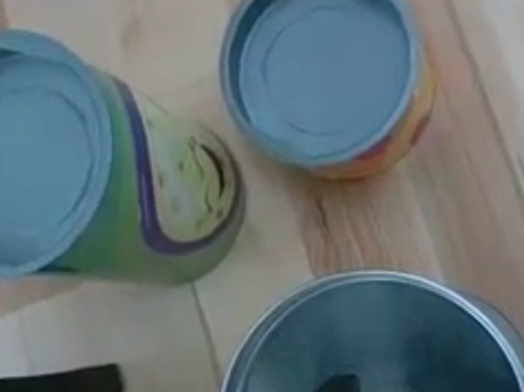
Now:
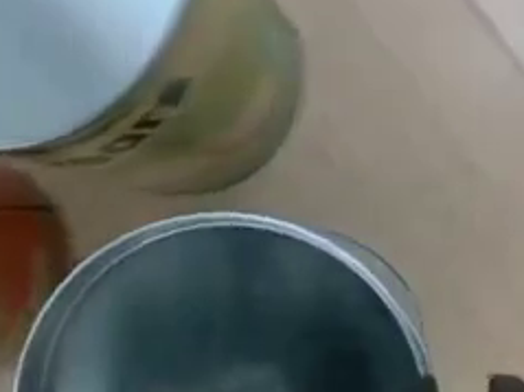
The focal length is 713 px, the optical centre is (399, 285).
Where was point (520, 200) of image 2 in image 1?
out of view
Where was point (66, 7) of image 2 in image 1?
out of view
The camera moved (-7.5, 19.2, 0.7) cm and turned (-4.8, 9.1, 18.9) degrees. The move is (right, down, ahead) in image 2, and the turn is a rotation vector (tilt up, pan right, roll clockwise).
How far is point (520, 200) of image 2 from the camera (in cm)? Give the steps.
Same point in image 1: out of view, so can't triangulate
Estimated depth: about 25.1 cm
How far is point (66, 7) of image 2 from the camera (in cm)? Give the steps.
Same point in image 1: out of view, so can't triangulate
Estimated depth: about 11.2 cm
